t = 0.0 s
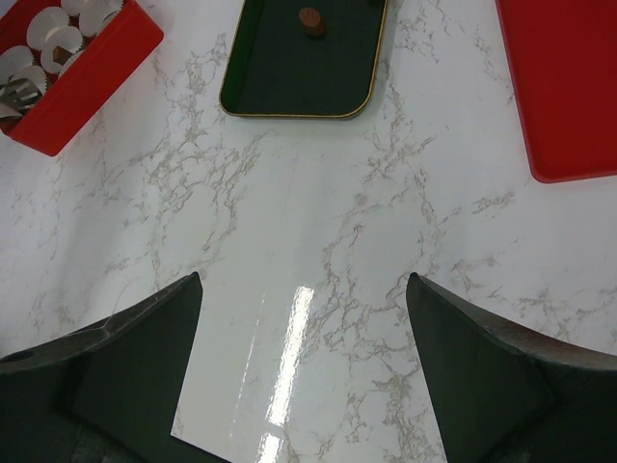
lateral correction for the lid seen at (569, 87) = right
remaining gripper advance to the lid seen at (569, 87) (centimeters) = 24.6
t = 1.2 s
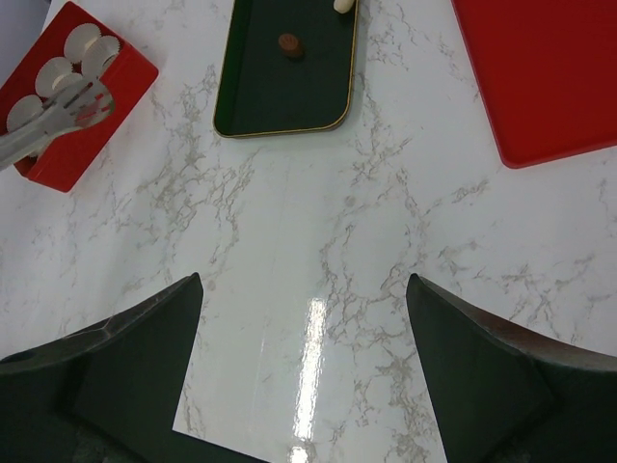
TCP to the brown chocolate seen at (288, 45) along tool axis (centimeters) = 41.1
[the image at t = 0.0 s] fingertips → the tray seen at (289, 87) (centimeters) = 35.1
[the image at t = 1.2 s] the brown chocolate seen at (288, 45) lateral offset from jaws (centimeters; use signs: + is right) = -1.8
